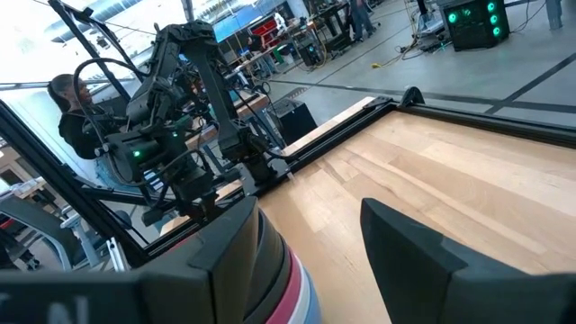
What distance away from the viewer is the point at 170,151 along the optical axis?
0.481 meters

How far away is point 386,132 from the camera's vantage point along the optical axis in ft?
2.168

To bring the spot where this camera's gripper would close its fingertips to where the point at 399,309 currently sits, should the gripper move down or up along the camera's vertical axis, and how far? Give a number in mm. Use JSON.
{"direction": "down", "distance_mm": 23}

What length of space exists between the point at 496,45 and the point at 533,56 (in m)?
0.660

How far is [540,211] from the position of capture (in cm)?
32.0

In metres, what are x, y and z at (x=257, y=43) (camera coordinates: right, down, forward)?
(-0.519, -2.062, 5.101)

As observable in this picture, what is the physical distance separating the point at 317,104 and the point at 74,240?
3.410m

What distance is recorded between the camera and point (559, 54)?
2.277 meters

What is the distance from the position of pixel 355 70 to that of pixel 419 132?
15.147 ft

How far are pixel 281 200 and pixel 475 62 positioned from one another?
320.5cm

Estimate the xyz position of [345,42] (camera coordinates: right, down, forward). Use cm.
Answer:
(113.2, -231.0, 566.6)

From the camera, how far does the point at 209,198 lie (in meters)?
0.516

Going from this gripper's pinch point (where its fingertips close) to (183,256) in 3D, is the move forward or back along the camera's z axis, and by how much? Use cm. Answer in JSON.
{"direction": "back", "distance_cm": 4.7}

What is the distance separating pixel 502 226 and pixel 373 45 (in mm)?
5598

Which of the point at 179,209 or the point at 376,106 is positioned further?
the point at 376,106

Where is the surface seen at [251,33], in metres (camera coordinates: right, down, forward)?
(-0.623, -2.212, 5.042)

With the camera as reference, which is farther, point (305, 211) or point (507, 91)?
point (507, 91)

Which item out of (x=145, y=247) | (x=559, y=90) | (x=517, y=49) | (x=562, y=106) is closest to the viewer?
(x=145, y=247)

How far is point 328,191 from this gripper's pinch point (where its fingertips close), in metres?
0.476

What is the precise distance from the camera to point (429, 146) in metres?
0.533

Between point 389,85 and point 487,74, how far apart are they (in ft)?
3.785

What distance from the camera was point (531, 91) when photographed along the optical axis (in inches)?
81.14

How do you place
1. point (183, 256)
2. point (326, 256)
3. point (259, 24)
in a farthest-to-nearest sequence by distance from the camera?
1. point (259, 24)
2. point (326, 256)
3. point (183, 256)

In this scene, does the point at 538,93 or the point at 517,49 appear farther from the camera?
the point at 517,49

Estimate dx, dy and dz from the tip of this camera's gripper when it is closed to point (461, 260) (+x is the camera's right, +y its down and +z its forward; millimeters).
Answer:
(27, 3, -48)

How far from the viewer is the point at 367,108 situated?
31.37 inches

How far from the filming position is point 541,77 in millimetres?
2144
